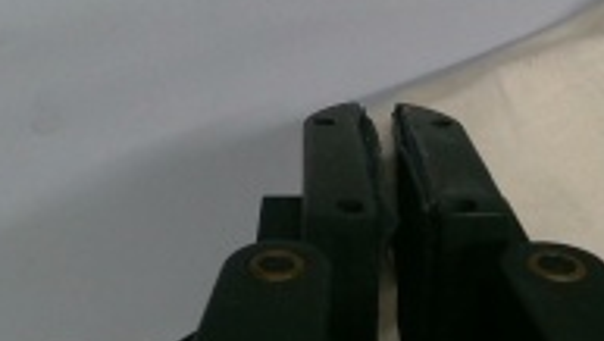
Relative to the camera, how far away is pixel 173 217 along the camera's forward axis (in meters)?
0.135

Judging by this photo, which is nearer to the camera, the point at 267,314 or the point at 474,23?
the point at 267,314

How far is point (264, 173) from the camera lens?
14.1 centimetres

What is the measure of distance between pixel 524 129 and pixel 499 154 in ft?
0.039

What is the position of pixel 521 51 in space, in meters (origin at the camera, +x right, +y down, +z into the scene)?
(0.054, -0.029, 0.163)

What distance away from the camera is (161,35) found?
147mm

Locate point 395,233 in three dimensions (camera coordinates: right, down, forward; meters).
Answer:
(0.014, 0.009, 0.097)

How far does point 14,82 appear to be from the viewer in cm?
13.8

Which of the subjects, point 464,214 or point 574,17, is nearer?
point 464,214

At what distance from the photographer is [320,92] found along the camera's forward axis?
15.0cm

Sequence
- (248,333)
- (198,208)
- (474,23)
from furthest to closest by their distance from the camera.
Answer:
(474,23) > (198,208) > (248,333)

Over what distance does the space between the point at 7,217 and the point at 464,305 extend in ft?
0.294

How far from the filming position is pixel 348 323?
0.082 meters

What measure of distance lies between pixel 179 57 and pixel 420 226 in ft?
0.262

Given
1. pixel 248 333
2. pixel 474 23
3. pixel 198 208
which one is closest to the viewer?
pixel 248 333

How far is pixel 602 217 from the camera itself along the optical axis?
0.151 m

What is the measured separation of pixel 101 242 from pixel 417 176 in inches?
2.69

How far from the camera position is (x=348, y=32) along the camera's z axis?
15.6cm

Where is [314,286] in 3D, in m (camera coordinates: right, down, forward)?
(0.001, 0.012, 0.071)

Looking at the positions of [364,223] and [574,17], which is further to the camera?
[574,17]

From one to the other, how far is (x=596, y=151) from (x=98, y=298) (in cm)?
11.4

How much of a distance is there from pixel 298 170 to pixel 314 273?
70mm

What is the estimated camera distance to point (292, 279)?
73 mm
